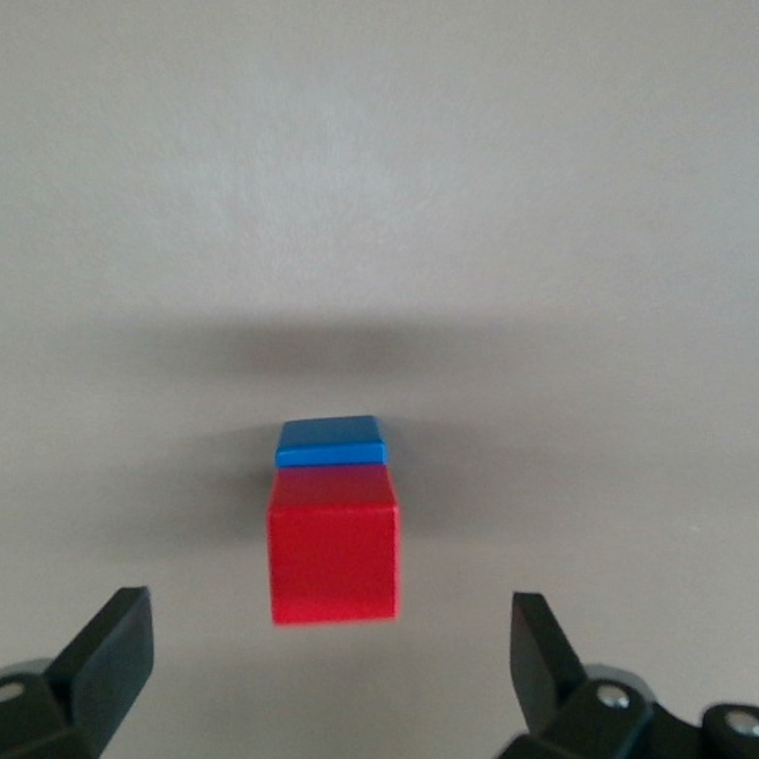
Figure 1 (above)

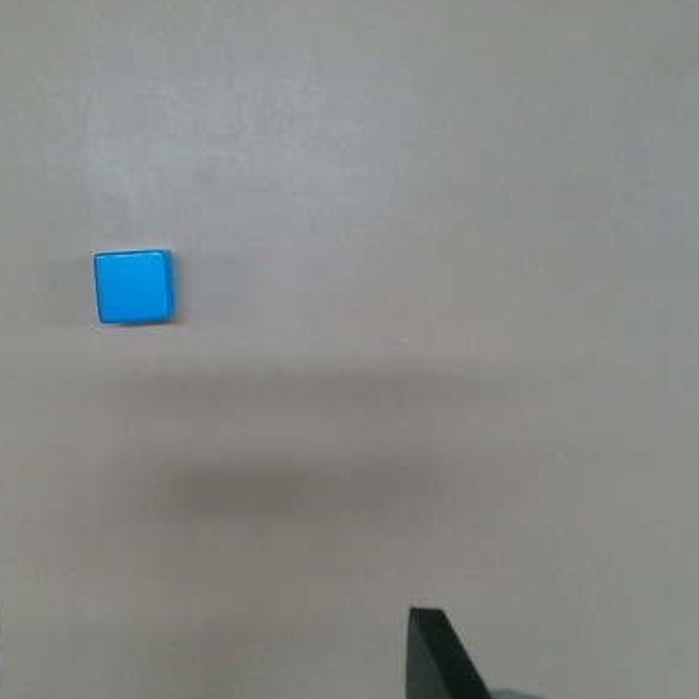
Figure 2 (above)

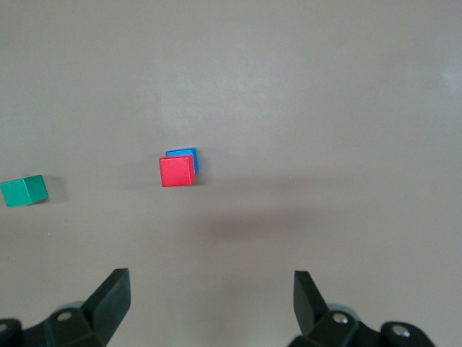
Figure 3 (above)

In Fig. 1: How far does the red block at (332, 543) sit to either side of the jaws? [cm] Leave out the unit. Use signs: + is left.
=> 0.5
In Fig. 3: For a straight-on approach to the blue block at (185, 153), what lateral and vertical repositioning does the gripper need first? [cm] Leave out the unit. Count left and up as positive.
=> 7.3, 5.7
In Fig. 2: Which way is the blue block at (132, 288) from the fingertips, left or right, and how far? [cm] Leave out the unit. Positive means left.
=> 7.2
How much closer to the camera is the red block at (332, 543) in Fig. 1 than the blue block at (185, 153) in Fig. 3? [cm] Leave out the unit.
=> 28.2
